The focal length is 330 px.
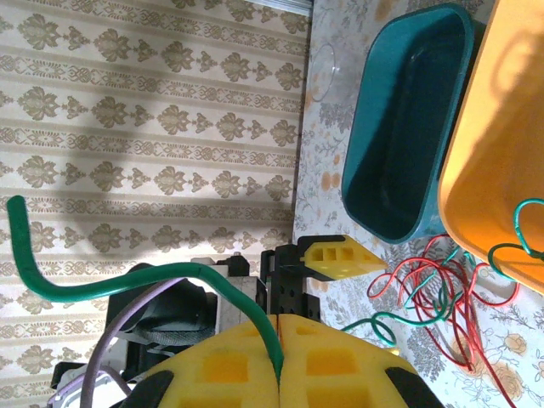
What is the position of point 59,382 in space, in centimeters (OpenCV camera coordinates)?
(-28.0, 23.4, 42.8)

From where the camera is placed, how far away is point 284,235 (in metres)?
0.889

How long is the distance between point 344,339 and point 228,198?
2.524 feet

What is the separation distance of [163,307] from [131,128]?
59.3cm

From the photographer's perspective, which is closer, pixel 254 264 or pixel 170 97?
pixel 170 97

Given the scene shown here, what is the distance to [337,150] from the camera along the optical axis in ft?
2.036

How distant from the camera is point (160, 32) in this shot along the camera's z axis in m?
0.731

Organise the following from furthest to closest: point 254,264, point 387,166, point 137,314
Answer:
point 254,264 → point 387,166 → point 137,314

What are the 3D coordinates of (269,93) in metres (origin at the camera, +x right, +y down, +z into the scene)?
(-0.012, -0.274, 0.827)

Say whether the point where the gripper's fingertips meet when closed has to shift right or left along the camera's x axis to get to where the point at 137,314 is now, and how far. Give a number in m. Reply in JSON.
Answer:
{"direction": "left", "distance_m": 0.105}

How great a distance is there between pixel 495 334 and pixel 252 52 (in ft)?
2.429

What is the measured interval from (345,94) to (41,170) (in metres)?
0.641

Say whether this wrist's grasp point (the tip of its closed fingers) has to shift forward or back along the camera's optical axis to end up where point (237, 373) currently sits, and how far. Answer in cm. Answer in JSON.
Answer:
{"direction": "back", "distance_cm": 2.5}

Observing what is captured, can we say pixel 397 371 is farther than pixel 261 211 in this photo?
No

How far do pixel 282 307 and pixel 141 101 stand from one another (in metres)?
0.647

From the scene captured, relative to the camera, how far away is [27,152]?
68.6 centimetres

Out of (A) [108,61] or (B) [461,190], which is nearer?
(B) [461,190]

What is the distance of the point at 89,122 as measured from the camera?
714 millimetres

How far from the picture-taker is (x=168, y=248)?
801mm

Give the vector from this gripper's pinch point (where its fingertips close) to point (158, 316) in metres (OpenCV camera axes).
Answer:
(-0.091, 0.052, 0.163)

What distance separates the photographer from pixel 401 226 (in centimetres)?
41.9

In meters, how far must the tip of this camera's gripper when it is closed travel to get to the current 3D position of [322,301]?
0.579

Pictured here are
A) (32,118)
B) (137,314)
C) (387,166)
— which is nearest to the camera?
(137,314)

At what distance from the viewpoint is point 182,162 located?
78.5 centimetres

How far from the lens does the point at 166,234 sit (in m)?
0.794

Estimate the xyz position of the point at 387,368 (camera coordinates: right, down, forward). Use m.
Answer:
(0.021, 0.031, 0.062)

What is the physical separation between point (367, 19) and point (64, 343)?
0.929 m
